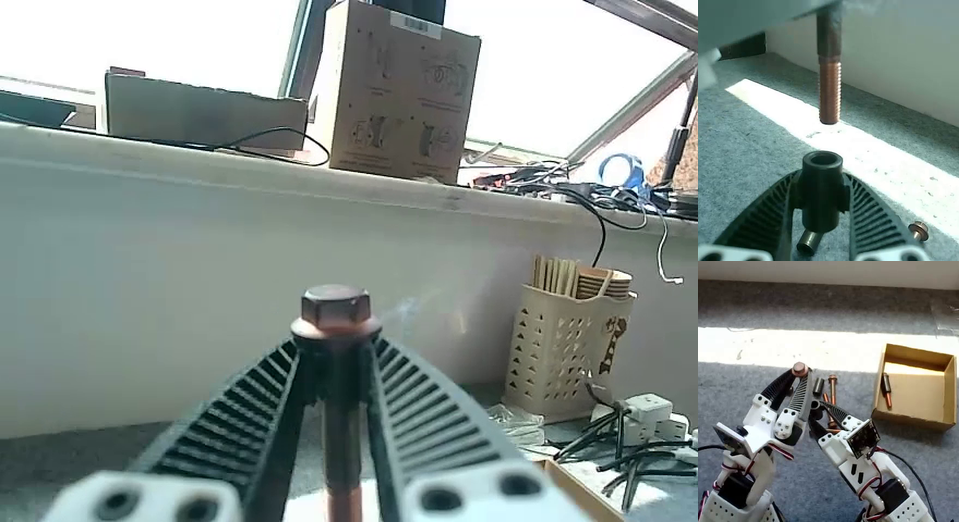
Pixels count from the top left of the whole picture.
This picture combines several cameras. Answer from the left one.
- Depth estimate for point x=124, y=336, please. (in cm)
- ~44.7 centimeters
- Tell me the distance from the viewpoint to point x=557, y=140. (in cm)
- ~142.2 centimeters
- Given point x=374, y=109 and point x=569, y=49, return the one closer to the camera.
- Point x=374, y=109
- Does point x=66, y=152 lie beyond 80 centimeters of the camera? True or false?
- False
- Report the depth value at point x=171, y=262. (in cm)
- ~45.4 centimeters
